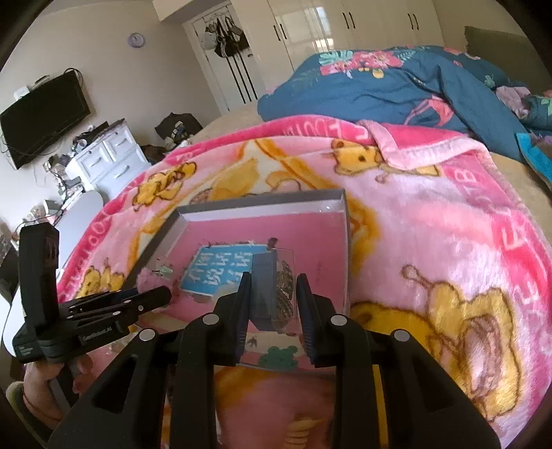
Prompt: What's the distance to the white dresser at pixel (107, 159) from the camera position? Roughly is fine. Answer in a sentence.
Response: From the lens, the white dresser at pixel (107, 159) is about 108 cm away.

Prompt: Need depth of the pink cartoon-bear blanket at pixel (431, 221) from the camera. Roughly is fine. Answer in a sentence.
Response: The estimated depth of the pink cartoon-bear blanket at pixel (431, 221) from the camera is 22 cm.

Prompt: I need the actual distance from the pink cartoon-bear blanket at pixel (431, 221) to the white dresser at pixel (107, 159), not the on-screen one. Roughly is fine. Answer in a sentence.
Response: The real-world distance between the pink cartoon-bear blanket at pixel (431, 221) and the white dresser at pixel (107, 159) is approximately 168 cm.

Prompt: The surface at (419, 192) vs the blue floral quilt at pixel (397, 90), which is nearer the lens? Answer in a sentence.
Response: Checking the surface at (419, 192) against the blue floral quilt at pixel (397, 90), the one with less depth is the surface at (419, 192).

Prompt: The surface at (254, 225) vs the surface at (146, 307), which is nearer the lens? Answer in a sentence.
Response: Between the surface at (254, 225) and the surface at (146, 307), the one that comes first in depth is the surface at (146, 307).

Prompt: What's the camera depth reading for the box at pixel (262, 202)? Roughly is fine. Answer in a sentence.
Response: Looking through the camera, the box at pixel (262, 202) is about 32 cm away.

Prompt: Work out how far the surface at (226, 110) is from the camera's viewpoint. Roughly is fine. Answer in a sentence.
Response: The camera is separated from the surface at (226, 110) by 306 cm.

